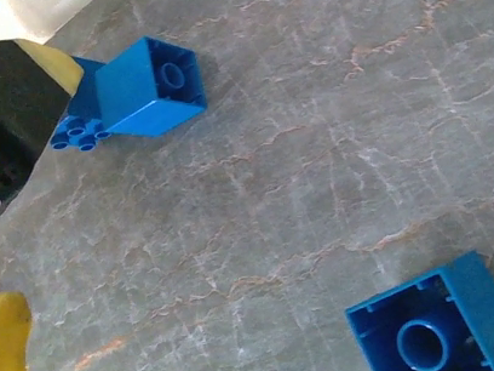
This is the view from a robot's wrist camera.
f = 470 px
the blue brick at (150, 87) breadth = 4.9 cm
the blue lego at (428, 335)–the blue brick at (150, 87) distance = 14.4 cm
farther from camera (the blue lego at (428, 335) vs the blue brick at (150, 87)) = the blue brick
